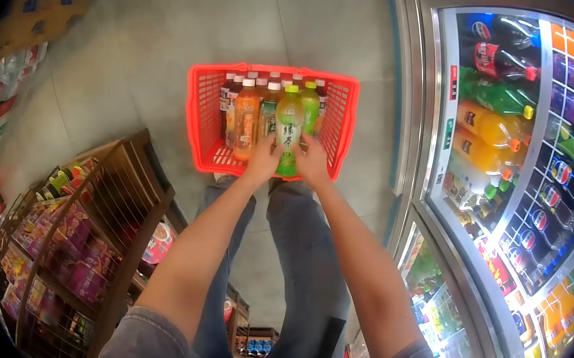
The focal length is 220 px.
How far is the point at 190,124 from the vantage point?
1.619 feet

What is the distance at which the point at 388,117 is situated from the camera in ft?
2.272

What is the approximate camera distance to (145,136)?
687mm

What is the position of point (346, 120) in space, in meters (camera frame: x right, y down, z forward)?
(0.143, -0.140, 0.491)

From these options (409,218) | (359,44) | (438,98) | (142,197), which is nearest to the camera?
(438,98)

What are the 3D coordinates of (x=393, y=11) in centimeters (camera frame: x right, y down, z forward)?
(32.3, -50.7, 44.8)

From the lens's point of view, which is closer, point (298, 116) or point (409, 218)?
point (298, 116)

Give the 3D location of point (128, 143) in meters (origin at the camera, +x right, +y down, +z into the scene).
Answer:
(-0.558, -0.117, 0.602)

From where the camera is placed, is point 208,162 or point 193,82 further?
point 208,162

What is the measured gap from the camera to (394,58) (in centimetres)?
56.5

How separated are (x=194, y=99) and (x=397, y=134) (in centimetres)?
65.0

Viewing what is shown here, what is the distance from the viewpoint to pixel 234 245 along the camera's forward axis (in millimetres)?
546

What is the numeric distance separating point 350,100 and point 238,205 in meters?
0.337

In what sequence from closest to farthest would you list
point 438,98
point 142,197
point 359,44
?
point 438,98
point 359,44
point 142,197

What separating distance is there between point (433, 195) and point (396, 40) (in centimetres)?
53.4

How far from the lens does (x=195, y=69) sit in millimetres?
426

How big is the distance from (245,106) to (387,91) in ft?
1.587

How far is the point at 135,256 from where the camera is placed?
54.4 cm

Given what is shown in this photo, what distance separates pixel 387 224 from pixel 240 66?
0.969 meters

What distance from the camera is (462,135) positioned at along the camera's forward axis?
1.539 ft

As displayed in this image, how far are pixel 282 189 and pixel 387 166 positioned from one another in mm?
446

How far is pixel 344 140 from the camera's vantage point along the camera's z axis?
51.9 cm
